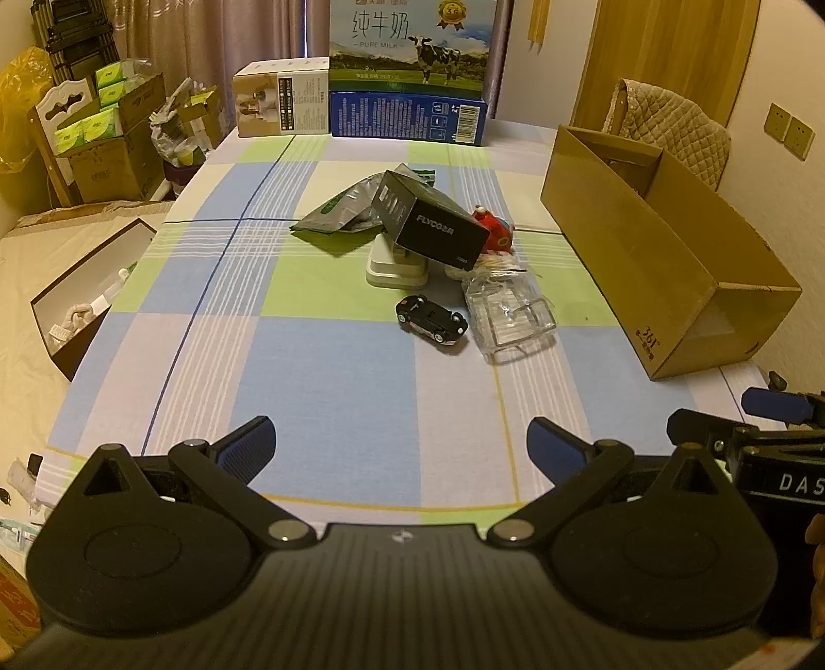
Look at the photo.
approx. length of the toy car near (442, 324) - 2.6 in
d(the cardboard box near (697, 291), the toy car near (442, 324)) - 9.1 in
